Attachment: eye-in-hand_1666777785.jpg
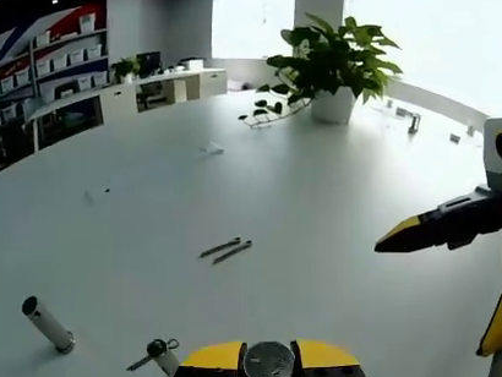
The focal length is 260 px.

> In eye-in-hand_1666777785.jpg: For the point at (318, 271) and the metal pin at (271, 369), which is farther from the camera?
The point at (318, 271)
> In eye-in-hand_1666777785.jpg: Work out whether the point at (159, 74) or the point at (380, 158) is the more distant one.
The point at (159, 74)
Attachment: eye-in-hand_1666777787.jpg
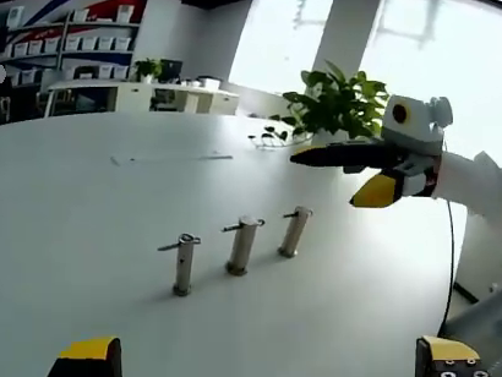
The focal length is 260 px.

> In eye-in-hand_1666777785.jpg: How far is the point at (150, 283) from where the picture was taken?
9.7 in
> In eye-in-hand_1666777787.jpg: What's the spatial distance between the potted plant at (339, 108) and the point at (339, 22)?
98.2 in
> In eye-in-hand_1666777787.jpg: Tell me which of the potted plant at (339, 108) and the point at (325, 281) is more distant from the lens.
The potted plant at (339, 108)
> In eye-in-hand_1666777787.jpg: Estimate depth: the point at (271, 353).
7.5 in
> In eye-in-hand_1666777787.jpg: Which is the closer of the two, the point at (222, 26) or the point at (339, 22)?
The point at (339, 22)
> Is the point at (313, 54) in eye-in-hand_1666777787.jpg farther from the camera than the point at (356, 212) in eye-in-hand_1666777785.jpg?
Yes
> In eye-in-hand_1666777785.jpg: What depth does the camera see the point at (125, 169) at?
19.5 in
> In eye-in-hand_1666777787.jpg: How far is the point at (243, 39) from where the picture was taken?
154.1 in
